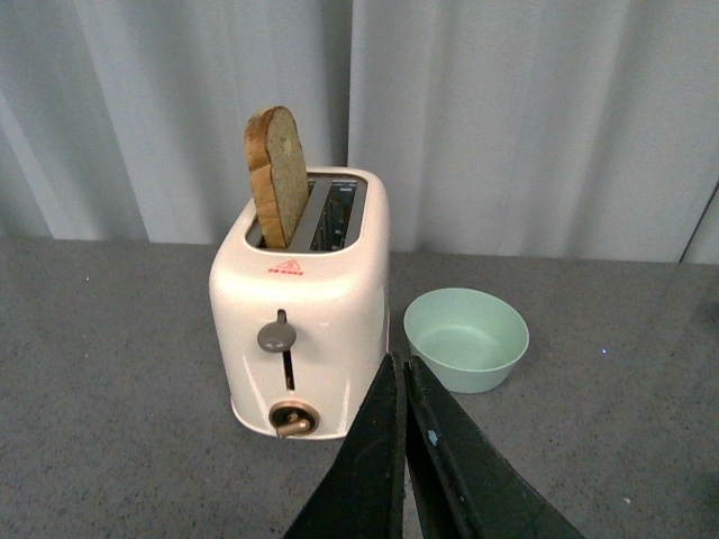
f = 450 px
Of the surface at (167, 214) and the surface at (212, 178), the surface at (167, 214) is lower.
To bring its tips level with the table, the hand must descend 25 cm.
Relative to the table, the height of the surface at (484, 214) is 7 cm.
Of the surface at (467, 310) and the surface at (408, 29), the surface at (467, 310) is lower.
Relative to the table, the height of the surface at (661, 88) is 23 cm.
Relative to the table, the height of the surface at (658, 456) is 0 cm.
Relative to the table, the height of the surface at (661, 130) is 19 cm.
